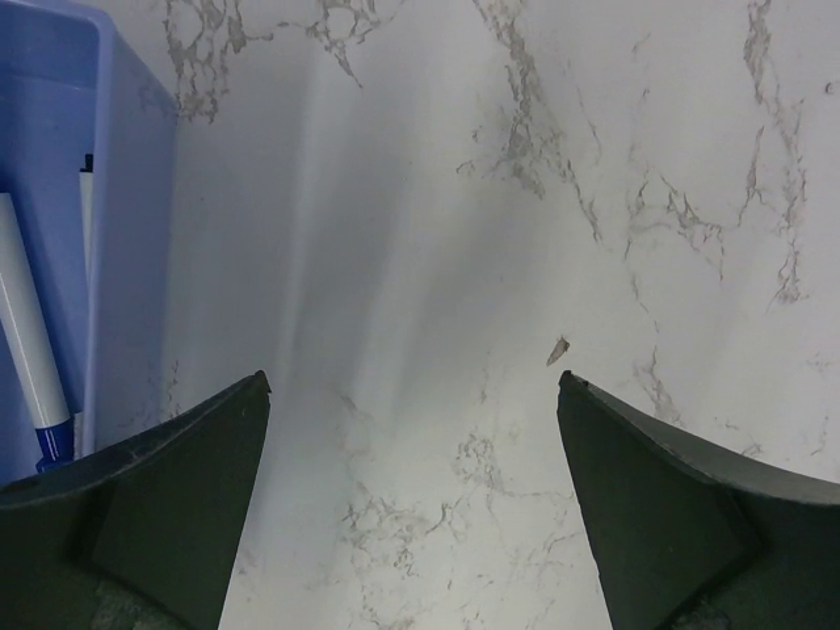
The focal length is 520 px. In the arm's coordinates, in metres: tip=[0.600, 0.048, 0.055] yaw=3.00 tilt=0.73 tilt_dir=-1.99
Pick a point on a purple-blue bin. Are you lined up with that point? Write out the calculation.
Purple-blue bin: pixel (80, 95)
Spot straight below the gripper: (388, 359)
Gap right in the image: about -0.089 m
Gap up in the image: about 0.084 m
Image right, in the arm's axes = (cos(yaw), sin(yaw)) = (cos(3.00), sin(3.00)) = (-0.990, 0.141)
Image up, in the arm's axes = (-sin(yaw), cos(yaw)) = (-0.141, -0.990)
Move = gap right * image right + gap up * image up = -0.089 * (-0.990, 0.141) + 0.084 * (-0.141, -0.990) = (0.076, -0.096) m
New position = tip + move = (0.600, 0.048) + (0.076, -0.096) = (0.676, -0.048) m
Length of the move = sqrt(0.076^2 + (-0.096)^2) = 0.122 m
Lined up (within 0.02 m)? 0.122 >= 0.02, so no
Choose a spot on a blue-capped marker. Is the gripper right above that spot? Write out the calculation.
Blue-capped marker: pixel (21, 315)
Spot straight below the gripper: (388, 359)
Gap right in the image: about -0.111 m
Gap up in the image: about 0.022 m
Image right, in the arm's axes = (cos(yaw), sin(yaw)) = (cos(3.00), sin(3.00)) = (-0.990, 0.141)
Image up, in the arm's axes = (-sin(yaw), cos(yaw)) = (-0.141, -0.990)
Move = gap right * image right + gap up * image up = -0.111 * (-0.990, 0.141) + 0.022 * (-0.141, -0.990) = (0.107, -0.037) m
New position = tip + move = (0.600, 0.048) + (0.107, -0.037) = (0.707, 0.011) m
Length of the move = sqrt(0.107^2 + (-0.037)^2) = 0.113 m
Lined up (within 0.02 m)? 0.113 >= 0.02, so no
